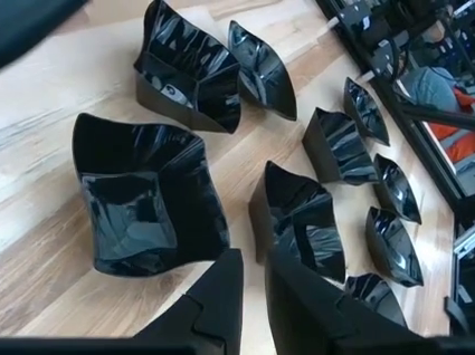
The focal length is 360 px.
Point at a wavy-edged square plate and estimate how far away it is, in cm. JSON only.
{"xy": [144, 201], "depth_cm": 22.6}
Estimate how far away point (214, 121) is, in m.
0.250
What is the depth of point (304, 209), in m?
0.310
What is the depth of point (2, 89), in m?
0.195
